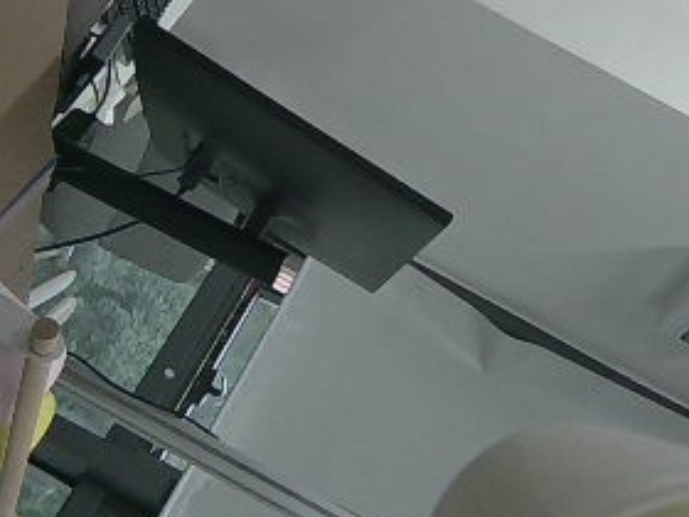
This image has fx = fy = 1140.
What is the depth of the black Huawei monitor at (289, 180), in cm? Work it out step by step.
Actual span ≈ 31.3 cm
Opposite edges: (138, 83), (409, 257)
Apparent span = √((409 - 138)² + (257 - 83)²) = 322 px
Distance = focal length · actual span / apparent span = 1140 · 31.3 / 322 = 110.8 cm
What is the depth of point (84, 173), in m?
1.184
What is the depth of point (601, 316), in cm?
292.0
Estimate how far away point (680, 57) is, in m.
2.429
